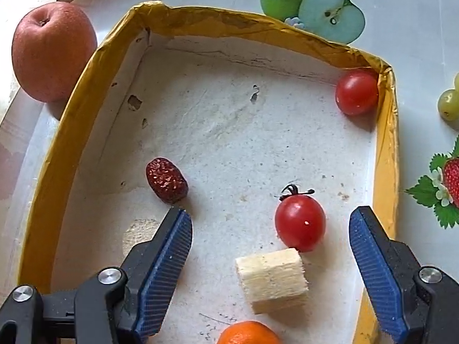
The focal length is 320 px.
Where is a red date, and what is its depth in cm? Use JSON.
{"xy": [166, 179], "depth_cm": 17.8}
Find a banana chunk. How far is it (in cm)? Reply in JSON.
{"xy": [271, 280], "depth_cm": 15.0}
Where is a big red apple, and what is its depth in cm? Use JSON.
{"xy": [52, 48], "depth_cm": 16.6}
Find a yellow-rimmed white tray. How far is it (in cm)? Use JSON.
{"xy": [389, 153], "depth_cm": 18.4}
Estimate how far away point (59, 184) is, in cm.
15.3
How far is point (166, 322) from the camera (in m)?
0.16
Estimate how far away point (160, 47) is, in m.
0.23
